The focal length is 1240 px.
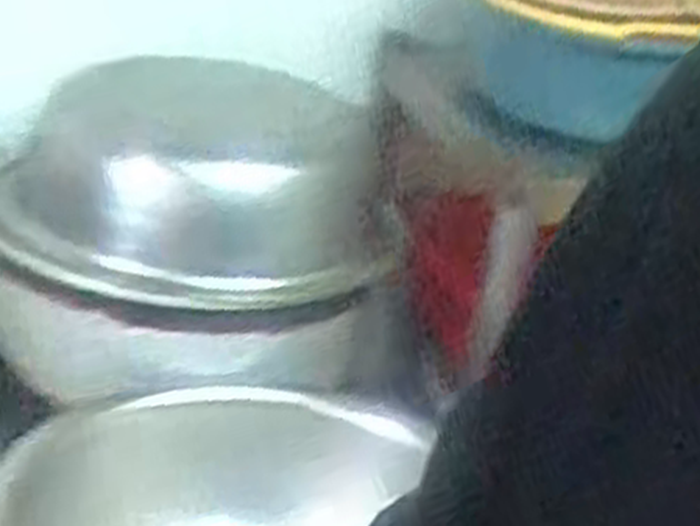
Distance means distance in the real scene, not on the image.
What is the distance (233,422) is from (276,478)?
2.90 inches

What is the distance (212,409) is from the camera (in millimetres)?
1079

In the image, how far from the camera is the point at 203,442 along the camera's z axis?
108.5 centimetres

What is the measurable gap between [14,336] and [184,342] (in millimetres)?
143

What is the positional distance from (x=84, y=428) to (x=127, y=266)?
5.55 inches

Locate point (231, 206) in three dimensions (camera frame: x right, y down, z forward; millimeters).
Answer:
(-103, -49, 1077)

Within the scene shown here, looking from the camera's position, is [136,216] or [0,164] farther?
[0,164]

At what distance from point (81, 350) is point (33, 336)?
42 mm

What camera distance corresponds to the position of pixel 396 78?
4.038 feet

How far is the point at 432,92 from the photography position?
1.245 metres

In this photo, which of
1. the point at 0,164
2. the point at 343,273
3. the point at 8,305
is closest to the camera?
the point at 8,305

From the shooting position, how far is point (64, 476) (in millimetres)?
1033

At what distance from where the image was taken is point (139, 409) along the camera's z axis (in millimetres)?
1046

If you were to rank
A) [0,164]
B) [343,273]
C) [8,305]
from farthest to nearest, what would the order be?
[0,164], [343,273], [8,305]

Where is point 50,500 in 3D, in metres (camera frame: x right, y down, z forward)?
(-0.254, 0.202, 1.037)

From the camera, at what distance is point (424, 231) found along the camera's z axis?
1193 mm

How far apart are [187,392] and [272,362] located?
8.1 cm

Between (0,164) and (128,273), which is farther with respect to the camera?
(0,164)

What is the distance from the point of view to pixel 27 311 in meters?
1.018

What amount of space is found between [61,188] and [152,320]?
0.174 m

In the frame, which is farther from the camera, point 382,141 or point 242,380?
point 382,141

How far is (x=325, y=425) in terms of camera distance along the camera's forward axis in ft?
3.705

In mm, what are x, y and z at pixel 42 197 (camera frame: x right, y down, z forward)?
(-279, -60, 1116)
